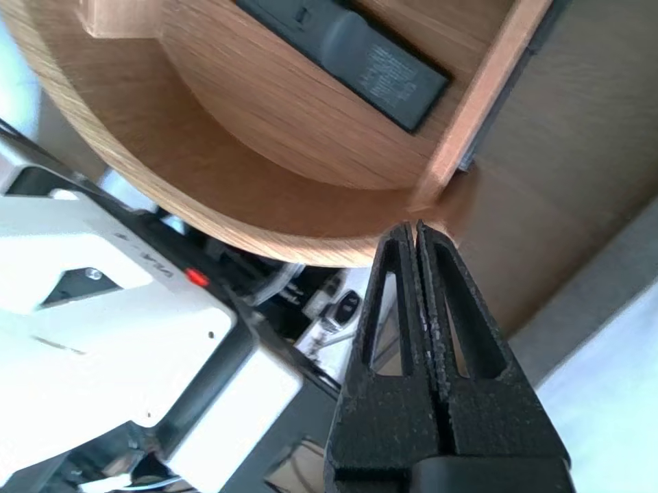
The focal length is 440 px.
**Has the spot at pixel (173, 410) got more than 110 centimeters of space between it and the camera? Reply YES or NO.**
NO

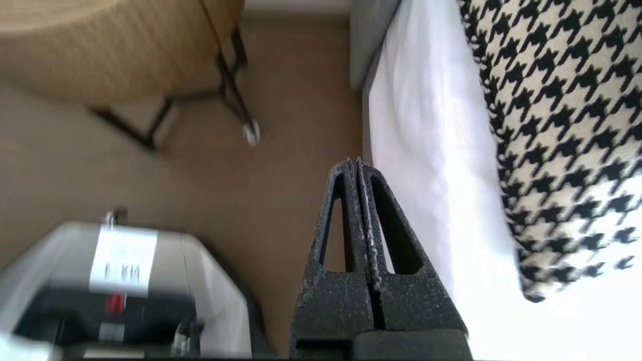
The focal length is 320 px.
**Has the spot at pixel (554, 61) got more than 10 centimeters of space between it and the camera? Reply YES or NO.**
YES

